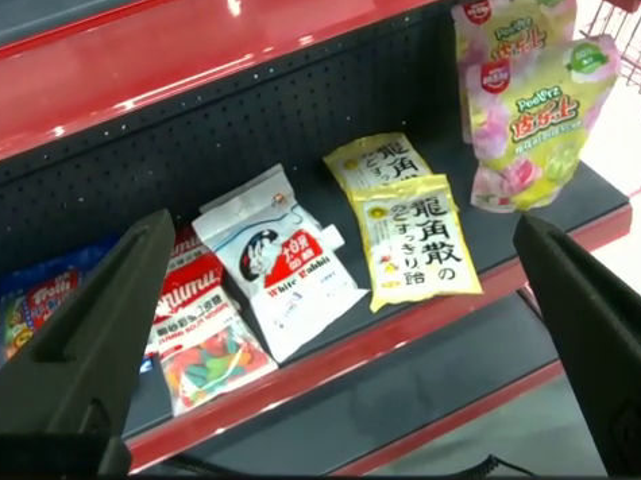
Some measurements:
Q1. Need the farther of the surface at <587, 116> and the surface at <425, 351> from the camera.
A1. the surface at <425, 351>

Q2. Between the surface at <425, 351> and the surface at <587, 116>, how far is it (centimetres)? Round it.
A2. 54 cm

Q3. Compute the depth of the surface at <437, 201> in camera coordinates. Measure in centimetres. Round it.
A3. 60 cm

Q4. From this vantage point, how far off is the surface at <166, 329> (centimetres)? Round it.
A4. 52 cm

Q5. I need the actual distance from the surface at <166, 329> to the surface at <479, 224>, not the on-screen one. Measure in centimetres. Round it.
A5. 42 cm

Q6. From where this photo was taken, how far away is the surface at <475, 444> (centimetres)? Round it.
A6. 89 cm

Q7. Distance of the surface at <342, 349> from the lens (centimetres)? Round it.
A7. 53 cm

